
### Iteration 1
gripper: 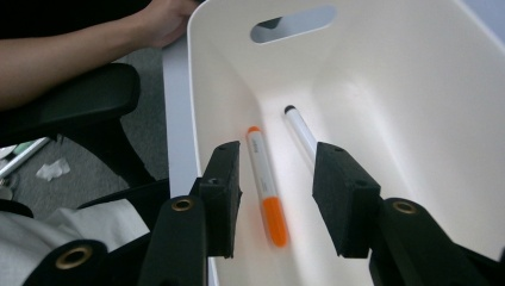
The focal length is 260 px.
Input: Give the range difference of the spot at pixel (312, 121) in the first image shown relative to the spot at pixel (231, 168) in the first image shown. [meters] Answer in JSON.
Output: {"estimate_m": 0.220}

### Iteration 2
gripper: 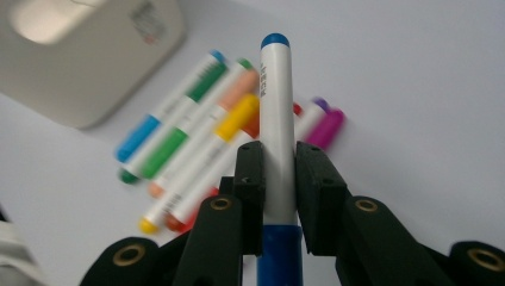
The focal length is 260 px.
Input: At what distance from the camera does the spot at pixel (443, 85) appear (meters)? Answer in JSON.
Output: {"estimate_m": 0.203}
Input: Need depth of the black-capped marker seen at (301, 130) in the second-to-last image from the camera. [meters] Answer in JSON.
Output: {"estimate_m": 0.292}
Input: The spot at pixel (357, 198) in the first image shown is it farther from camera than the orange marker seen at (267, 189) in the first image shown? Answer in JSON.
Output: {"estimate": false}

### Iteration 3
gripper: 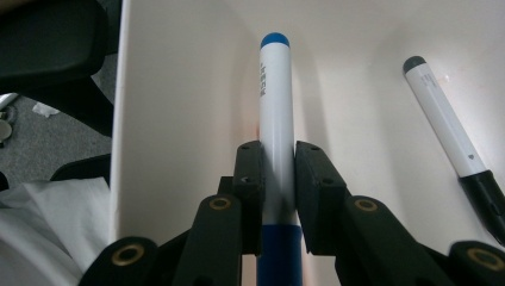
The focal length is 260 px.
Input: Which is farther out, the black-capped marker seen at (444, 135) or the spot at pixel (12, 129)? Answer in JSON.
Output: {"estimate": "spot at pixel (12, 129)"}
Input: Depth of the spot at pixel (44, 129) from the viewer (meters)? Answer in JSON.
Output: {"estimate_m": 1.070}
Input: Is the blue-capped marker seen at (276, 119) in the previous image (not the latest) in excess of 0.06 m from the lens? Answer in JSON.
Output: {"estimate": true}
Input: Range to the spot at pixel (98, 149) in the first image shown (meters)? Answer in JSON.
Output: {"estimate_m": 0.452}
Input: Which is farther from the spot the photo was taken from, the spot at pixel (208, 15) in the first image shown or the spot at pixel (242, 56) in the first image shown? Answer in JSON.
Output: {"estimate": "spot at pixel (242, 56) in the first image shown"}
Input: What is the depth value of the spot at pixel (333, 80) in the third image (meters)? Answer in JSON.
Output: {"estimate_m": 0.202}
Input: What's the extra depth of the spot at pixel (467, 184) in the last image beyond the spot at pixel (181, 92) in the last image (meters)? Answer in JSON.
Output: {"estimate_m": 0.066}
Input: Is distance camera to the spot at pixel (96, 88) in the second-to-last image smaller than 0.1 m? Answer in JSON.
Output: {"estimate": false}
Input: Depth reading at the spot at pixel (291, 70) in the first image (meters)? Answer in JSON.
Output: {"estimate_m": 0.298}
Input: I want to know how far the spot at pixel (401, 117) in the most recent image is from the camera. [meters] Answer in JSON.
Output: {"estimate_m": 0.188}
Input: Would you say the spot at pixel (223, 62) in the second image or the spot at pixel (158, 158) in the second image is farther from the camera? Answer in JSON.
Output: {"estimate": "spot at pixel (223, 62) in the second image"}
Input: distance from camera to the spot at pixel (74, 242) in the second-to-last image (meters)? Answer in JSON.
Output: {"estimate_m": 0.208}
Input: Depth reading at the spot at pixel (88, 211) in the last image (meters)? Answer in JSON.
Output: {"estimate_m": 0.304}
